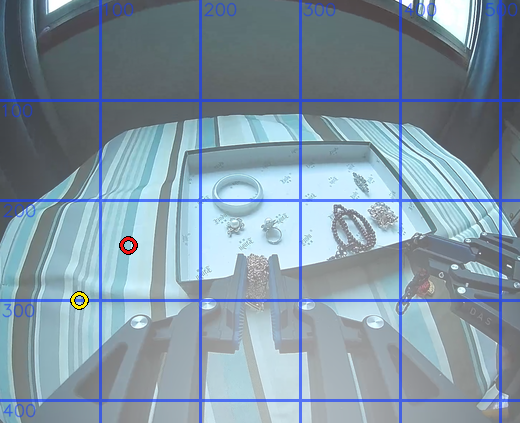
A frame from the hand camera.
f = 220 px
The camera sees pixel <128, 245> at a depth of 0.242 m.
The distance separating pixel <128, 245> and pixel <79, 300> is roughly 0.101 m.
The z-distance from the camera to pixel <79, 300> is 0.183 m.
